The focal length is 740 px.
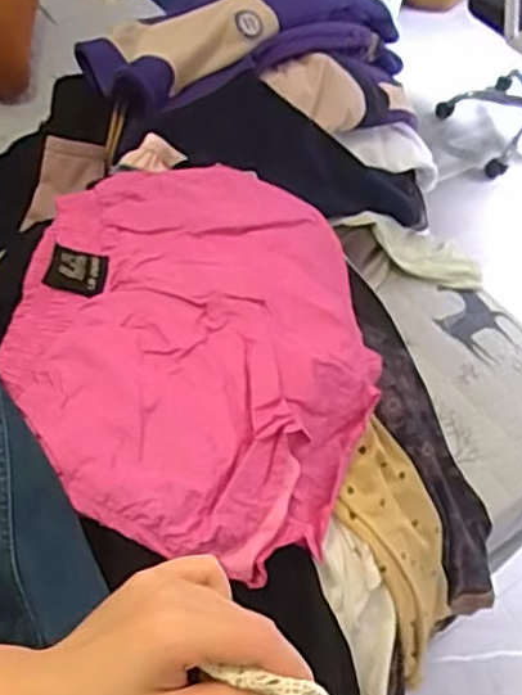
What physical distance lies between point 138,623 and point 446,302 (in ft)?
3.33

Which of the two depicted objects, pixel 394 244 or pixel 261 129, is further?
pixel 394 244

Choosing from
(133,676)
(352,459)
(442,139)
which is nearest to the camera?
(133,676)

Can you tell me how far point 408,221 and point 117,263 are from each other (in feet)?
2.15

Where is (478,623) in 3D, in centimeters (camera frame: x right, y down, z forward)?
(42.7, 54.5, 148.2)

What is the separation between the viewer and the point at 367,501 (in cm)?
74.3

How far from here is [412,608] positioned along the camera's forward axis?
78.3cm

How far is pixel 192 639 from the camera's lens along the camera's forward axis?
284mm

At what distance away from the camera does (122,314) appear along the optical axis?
67.1cm

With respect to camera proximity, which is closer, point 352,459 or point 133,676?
point 133,676

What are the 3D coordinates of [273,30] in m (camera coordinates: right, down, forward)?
(0.017, -0.485, 1.147)

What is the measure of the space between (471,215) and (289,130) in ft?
4.67

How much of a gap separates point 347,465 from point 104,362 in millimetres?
263

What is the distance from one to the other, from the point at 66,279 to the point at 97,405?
143mm

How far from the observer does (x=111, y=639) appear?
0.29 metres

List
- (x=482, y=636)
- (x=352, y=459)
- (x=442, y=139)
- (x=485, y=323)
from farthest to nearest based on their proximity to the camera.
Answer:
(x=442, y=139) → (x=482, y=636) → (x=485, y=323) → (x=352, y=459)

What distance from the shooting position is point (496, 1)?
2.28m

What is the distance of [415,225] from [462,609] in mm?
622

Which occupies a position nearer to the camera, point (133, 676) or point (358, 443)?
point (133, 676)

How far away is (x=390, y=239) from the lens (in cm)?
121.9

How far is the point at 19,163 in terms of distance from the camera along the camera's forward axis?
125.3cm

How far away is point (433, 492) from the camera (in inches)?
33.01

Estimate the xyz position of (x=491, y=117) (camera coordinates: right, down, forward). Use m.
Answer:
(0.802, -0.804, 2.686)
